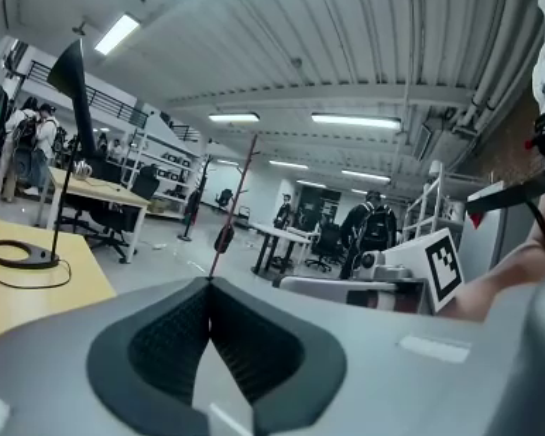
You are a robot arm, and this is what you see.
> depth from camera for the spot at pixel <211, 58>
About 236.9 centimeters.
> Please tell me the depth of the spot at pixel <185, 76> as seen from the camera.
About 296.3 centimeters.
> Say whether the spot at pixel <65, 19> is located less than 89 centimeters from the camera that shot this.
No.
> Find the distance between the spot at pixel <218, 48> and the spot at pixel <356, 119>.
About 205.8 centimeters.
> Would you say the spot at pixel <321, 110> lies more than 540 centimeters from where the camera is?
No.
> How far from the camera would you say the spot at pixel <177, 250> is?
About 317.6 centimeters.
